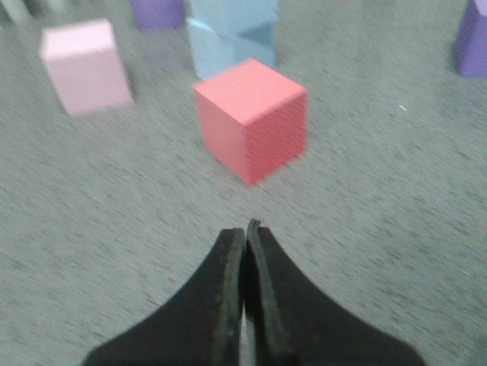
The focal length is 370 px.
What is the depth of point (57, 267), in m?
0.247
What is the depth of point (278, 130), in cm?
27.2
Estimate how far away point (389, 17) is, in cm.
48.5
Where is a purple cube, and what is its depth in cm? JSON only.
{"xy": [153, 14], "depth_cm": 49.0}
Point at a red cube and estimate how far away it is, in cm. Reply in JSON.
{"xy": [253, 108], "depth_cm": 25.5}
